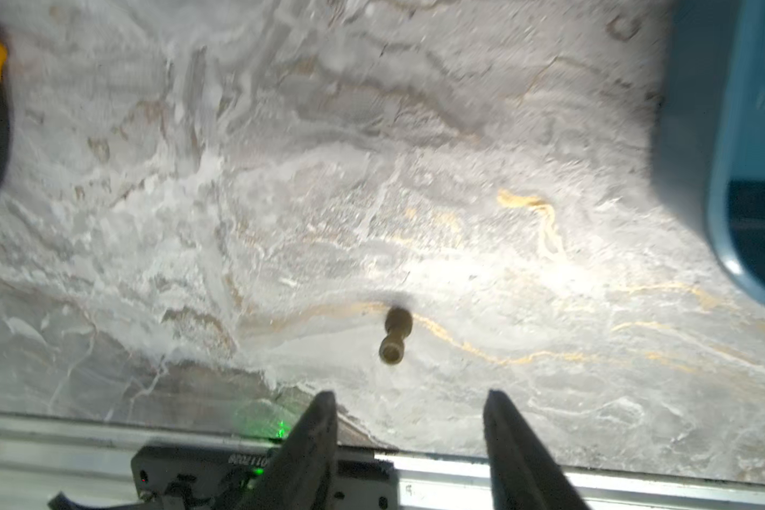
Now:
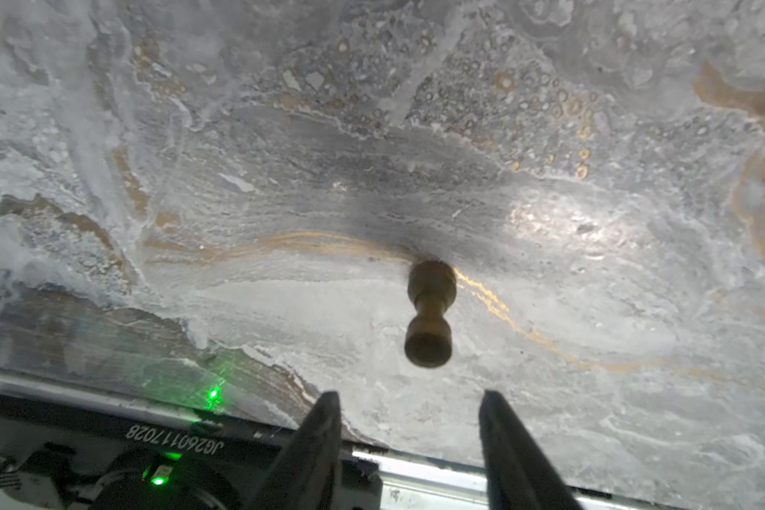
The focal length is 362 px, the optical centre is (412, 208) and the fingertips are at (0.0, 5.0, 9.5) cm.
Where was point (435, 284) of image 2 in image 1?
[397, 321]
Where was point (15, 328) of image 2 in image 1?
[163, 394]
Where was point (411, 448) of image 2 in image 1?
[413, 447]
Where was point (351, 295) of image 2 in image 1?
[356, 337]
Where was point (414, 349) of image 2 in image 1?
[383, 354]
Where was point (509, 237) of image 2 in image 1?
[434, 288]
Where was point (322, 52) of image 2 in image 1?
[324, 212]
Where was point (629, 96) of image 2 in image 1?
[470, 208]
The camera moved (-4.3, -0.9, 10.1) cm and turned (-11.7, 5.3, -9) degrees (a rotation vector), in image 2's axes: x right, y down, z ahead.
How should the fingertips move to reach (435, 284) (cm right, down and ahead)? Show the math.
In image 1: (397, 321)
Lens distortion: small
Corrected for the turn = (397, 321) rotated by (11.7, -5.3, 9) degrees = (353, 239)
Shift in x = 353 - 435 = -82 px
Pixels from centre = 353 - 412 = -59 px
Depth = (focal length · move right - pixels from centre · move ahead) / shift = (362 · (-4.3) - (-59) · 10.1) / (-82) = (-1556.6 - (-595.9)) / (-82) = -960.7 / (-82) = 11.7 cm
Right of the camera ≈ 0.8 cm
Down from the camera ≈ 2.3 cm
From the fingertips = (right, down, depth) - fingertips = (0.8, 2.3, 11.7) - (0.0, 5.0, 9.5) = (0.8, -2.7, 2.2) cm
If I closed now, would that point be between the fingertips? no
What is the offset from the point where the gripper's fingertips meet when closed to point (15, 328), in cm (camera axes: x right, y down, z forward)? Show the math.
In image 1: (163, 394)
Lens distortion: small
Corrected for the turn = (163, 394) rotated by (11.7, -5.3, 9) degrees = (110, 276)
Shift in x = 110 - 15 = 95 px
Pixels from centre = 110 - 412 = -302 px
Depth = (focal length · move right - pixels from centre · move ahead) / shift = (362 · (-4.3) - (-302) · 10.1) / 95 = (-1556.6 - (-3050.2)) / 95 = 1493.6 / 95 = 15.7 cm
Right of the camera ≈ -17.3 cm
Down from the camera ≈ 4.9 cm
From the fingertips = (right, down, depth) - fingertips = (-17.3, 4.9, 15.7) - (0.0, 5.0, 9.5) = (-17.3, -0.1, 6.2) cm
If I closed now, would that point be between the fingertips? no
